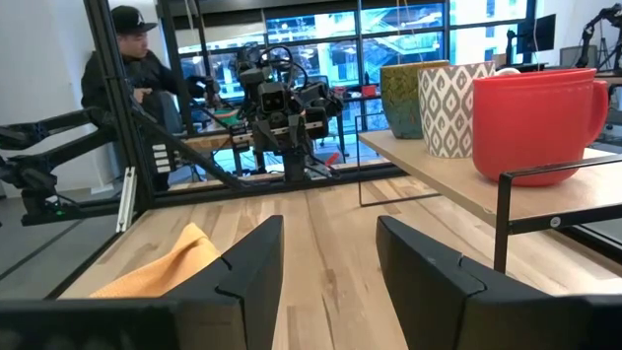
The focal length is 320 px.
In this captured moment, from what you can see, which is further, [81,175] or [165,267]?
[81,175]

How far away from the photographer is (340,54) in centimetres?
408.0

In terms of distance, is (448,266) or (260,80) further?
(260,80)

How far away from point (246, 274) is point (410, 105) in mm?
449

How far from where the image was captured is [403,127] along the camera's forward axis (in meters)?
0.491

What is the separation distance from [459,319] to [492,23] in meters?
4.625

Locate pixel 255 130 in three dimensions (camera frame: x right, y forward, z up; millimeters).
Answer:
(-101, 586, 81)

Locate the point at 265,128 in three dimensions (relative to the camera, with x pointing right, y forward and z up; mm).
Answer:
(-82, 578, 83)

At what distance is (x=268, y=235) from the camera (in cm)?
8.7

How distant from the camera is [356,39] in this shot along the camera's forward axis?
4.024m

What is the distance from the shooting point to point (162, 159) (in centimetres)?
73.7

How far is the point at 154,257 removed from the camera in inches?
19.88

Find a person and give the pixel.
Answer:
(143, 74)

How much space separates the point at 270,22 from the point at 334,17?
2.642 ft

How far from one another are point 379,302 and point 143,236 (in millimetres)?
449

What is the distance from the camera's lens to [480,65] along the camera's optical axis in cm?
33.6

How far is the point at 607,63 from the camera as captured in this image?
2.818 m
